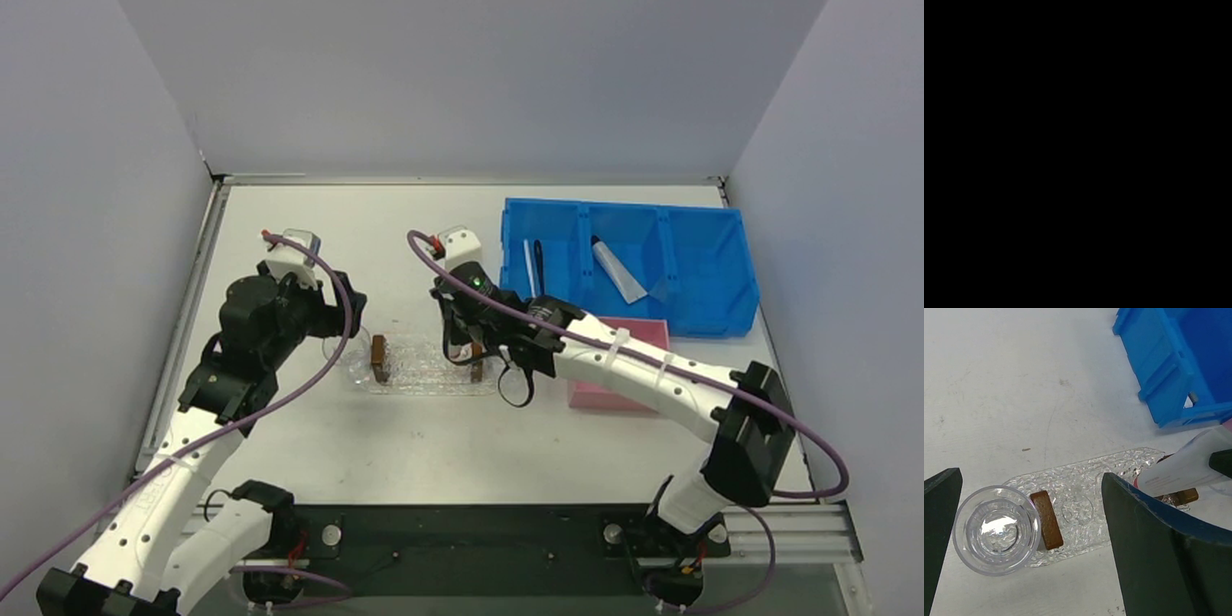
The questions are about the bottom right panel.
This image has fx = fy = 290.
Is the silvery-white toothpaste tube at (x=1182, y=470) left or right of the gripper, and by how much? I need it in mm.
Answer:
right 131 millimeters
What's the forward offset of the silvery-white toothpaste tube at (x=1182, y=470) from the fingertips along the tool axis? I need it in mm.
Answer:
roughly 64 millimeters
